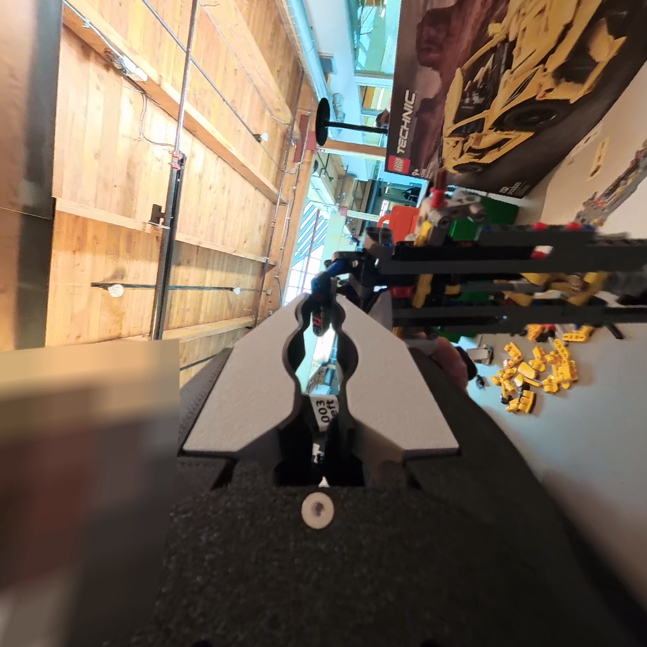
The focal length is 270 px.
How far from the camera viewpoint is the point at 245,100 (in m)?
3.94

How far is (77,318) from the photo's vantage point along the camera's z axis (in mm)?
2468

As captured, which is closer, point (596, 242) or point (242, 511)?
point (242, 511)

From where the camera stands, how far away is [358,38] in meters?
4.57

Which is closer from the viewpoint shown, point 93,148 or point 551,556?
point 551,556

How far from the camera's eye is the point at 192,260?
12.136 feet

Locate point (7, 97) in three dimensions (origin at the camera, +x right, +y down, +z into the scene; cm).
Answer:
(-152.3, -108.8, 130.7)

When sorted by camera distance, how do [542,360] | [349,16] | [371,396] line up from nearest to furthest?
1. [371,396]
2. [542,360]
3. [349,16]

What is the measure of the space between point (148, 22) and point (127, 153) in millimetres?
1141

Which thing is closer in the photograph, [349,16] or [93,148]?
[93,148]

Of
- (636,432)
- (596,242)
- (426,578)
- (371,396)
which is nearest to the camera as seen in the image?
(426,578)

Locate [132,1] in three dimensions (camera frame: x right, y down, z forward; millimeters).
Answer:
(-1593, -2684, 2266)

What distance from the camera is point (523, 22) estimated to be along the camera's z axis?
269mm

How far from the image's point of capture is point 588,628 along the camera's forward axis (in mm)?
40

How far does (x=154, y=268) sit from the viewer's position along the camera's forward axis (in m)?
3.13

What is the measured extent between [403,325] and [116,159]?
331.8 centimetres

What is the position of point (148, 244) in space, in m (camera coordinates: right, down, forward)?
(-1.919, -0.868, 2.982)

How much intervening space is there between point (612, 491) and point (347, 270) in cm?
26.2

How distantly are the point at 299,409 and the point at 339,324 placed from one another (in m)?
0.06

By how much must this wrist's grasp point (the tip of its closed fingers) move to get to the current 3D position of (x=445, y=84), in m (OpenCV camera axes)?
(0.157, -0.291, 0.195)

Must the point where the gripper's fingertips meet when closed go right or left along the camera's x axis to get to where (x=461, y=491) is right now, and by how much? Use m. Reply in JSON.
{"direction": "right", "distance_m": 0.029}

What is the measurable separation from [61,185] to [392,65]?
5.45 meters

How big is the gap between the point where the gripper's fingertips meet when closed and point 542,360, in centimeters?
31.5

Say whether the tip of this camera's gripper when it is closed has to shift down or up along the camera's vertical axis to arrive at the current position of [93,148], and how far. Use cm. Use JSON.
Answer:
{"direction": "up", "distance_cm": 143.2}

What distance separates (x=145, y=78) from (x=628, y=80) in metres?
3.18

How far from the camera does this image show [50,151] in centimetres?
117.0

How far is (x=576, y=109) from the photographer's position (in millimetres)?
329
